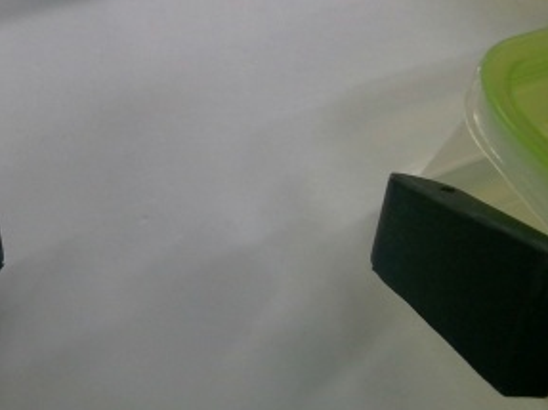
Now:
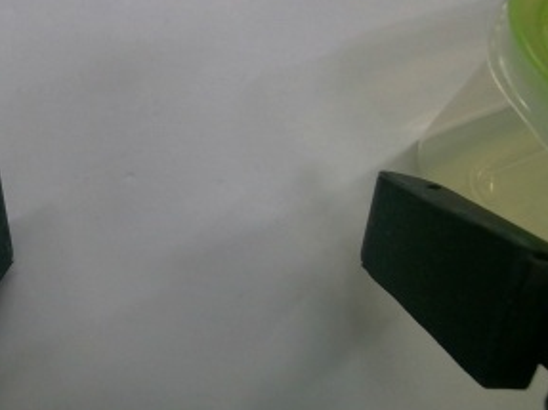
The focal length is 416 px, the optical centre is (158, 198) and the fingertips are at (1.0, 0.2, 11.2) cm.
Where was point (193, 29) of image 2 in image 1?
[200, 81]
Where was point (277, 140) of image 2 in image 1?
[281, 183]
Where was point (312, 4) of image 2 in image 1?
[309, 59]
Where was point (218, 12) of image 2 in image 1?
[223, 66]
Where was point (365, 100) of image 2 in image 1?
[362, 146]
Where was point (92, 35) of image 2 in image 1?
[108, 87]
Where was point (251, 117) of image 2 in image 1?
[255, 162]
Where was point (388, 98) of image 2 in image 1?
[383, 145]
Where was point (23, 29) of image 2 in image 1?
[46, 82]
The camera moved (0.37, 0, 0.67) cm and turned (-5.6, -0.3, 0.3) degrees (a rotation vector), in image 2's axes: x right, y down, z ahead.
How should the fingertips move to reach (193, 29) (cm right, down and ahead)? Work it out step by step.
Same point in image 1: (200, 81)
Lens distortion: small, but the point shifts too little to triangulate reliably
Estimated depth ≈ 14.1 cm
Right of the camera = (x − centre x) × depth / focal length = (193 − 158) × 14.1 / 416 = 1.2 cm
Down from the camera = (y − centre y) × depth / focal length = (29 − 198) × 14.1 / 416 = -5.7 cm
From the fingertips = (right, down, depth) − fingertips = (1.2, -5.7, 14.1) − (1.0, 0.2, 11.2) = (0.2, -5.9, 2.9) cm
Between the fingers? no
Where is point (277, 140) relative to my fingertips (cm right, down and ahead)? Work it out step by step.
Same point in image 1: (281, 183)
Lens distortion: small
Corrected for the turn = (281, 183) rotated by (5.6, 0.3, -0.3) degrees = (284, 141)
Disparity in x = 284 − 277 = 7 px, too small to triangulate
Estimated depth ≈ 12.6 cm
Right of the camera = (x − centre x) × depth / focal length = (277 − 158) × 12.6 / 416 = 3.6 cm
Down from the camera = (y − centre y) × depth / focal length = (140 − 198) × 12.6 / 416 = -1.8 cm
From the fingertips = (right, down, depth) − fingertips = (3.6, -1.8, 12.6) − (1.0, 0.2, 11.2) = (2.6, -2.0, 1.4) cm
Between the fingers? no
